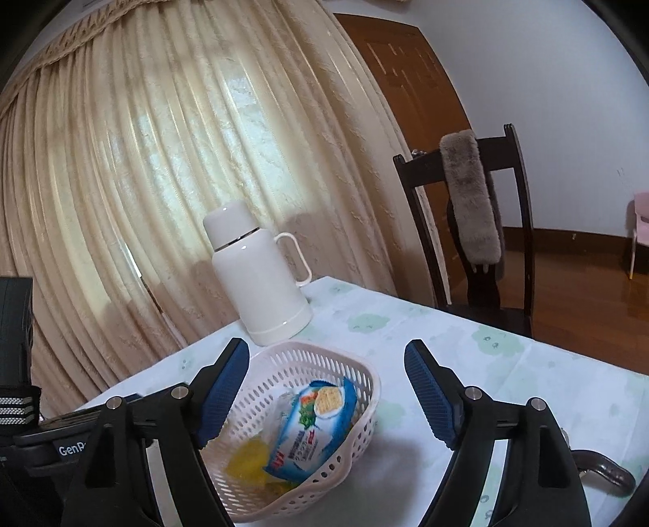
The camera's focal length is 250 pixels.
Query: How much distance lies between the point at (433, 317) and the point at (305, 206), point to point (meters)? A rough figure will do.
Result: 0.84 meters
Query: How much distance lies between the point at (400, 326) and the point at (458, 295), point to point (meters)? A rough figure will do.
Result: 1.45 meters
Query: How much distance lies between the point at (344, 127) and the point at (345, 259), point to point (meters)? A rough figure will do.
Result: 0.63 meters
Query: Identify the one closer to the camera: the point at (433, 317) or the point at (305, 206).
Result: The point at (433, 317)
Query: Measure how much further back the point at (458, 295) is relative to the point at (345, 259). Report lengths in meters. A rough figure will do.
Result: 0.41 meters
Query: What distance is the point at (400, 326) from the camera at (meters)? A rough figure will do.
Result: 0.32 meters
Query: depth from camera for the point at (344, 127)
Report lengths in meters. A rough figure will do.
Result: 1.03 meters
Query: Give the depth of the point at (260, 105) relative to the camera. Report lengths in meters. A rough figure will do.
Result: 0.86 meters
